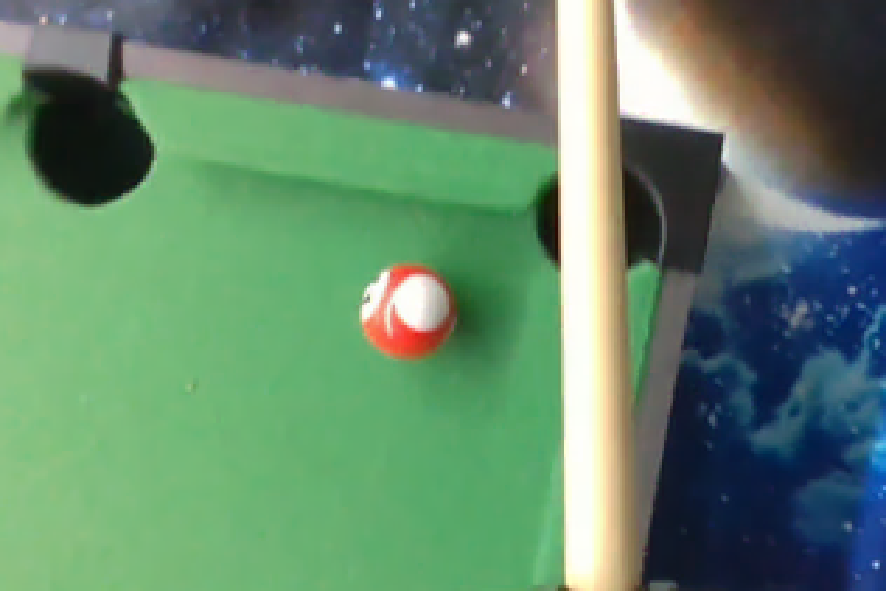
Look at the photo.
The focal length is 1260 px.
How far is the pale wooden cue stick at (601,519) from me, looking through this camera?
~16.5cm
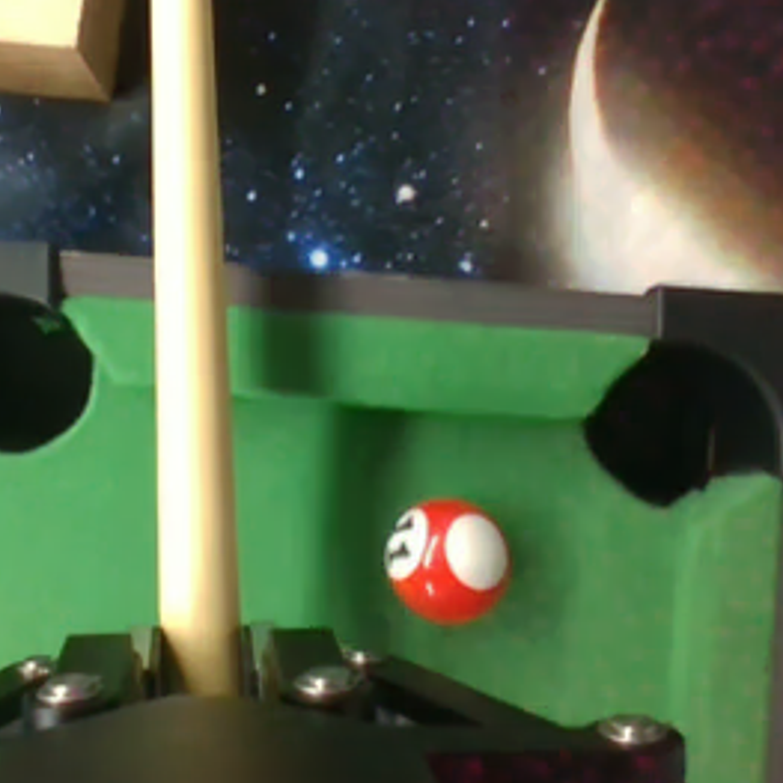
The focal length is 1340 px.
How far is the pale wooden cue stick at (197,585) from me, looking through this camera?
~16.7cm
